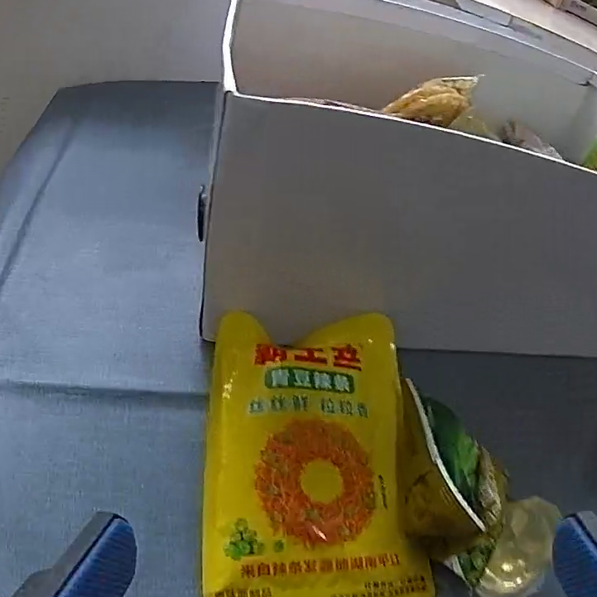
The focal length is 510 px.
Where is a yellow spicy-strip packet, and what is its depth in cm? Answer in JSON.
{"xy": [304, 537], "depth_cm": 17.5}
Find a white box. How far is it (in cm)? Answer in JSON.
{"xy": [488, 245], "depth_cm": 20.1}
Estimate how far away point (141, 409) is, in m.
0.198
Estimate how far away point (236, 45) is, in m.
0.283
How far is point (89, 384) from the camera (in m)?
0.197
